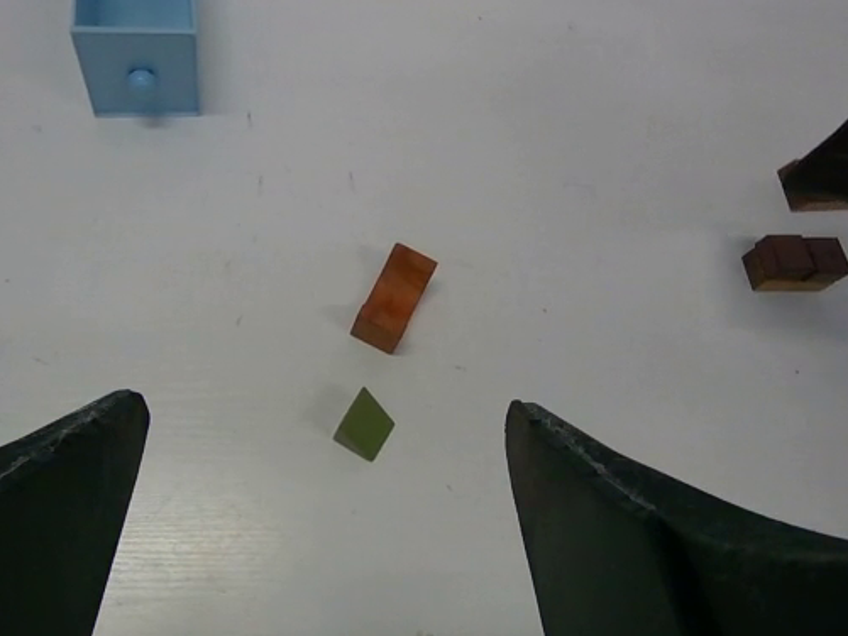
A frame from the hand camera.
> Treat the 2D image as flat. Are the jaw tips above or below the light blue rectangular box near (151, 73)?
below
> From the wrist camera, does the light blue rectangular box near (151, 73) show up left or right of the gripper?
left
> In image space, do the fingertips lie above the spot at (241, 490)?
yes
